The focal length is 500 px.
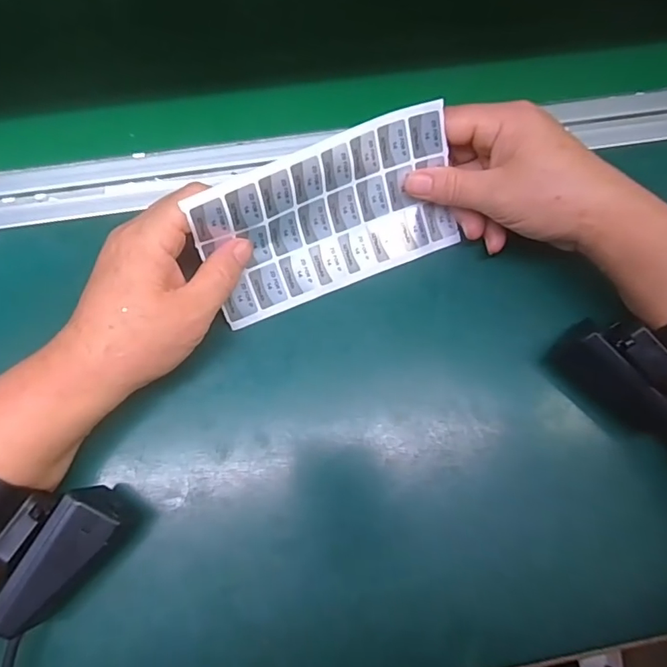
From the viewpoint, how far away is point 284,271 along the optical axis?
0.991ft

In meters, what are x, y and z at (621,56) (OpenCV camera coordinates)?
(0.214, -0.206, 0.370)

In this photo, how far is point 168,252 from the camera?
248mm

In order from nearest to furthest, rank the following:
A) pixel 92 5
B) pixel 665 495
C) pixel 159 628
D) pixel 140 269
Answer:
pixel 140 269, pixel 159 628, pixel 665 495, pixel 92 5

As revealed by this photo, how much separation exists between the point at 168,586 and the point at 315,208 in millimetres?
227

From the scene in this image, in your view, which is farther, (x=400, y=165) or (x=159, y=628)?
(x=400, y=165)

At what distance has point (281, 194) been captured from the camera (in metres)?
0.274

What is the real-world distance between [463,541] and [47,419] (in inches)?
8.99

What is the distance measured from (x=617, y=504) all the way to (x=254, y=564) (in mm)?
213

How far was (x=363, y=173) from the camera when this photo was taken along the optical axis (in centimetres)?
29.5

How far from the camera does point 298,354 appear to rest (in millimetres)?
302

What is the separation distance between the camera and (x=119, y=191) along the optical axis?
0.326 metres

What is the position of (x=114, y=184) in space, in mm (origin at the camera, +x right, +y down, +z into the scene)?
(-148, -100, 328)

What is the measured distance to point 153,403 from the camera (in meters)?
0.288

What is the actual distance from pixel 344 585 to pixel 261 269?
18.4 centimetres

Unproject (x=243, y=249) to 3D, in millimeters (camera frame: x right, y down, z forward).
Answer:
(-51, -47, 277)

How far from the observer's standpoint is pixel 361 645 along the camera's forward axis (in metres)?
0.264

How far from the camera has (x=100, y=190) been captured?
0.326 meters

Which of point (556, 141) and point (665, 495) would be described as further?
point (665, 495)

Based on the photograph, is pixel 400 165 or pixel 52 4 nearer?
pixel 400 165

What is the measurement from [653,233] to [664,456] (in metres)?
0.132

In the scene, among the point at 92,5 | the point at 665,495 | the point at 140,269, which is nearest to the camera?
the point at 140,269

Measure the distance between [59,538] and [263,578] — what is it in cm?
10.5
